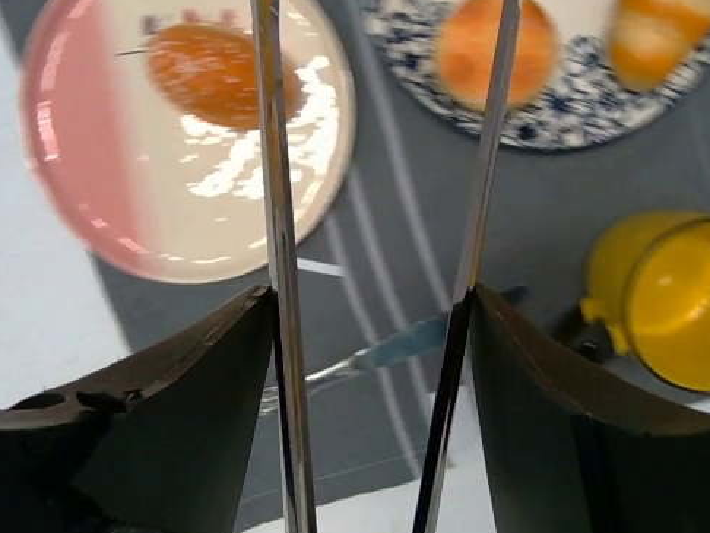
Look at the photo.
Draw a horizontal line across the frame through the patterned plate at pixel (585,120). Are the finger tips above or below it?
below
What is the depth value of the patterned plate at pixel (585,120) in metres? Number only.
0.33
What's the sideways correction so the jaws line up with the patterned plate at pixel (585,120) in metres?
right by 0.12
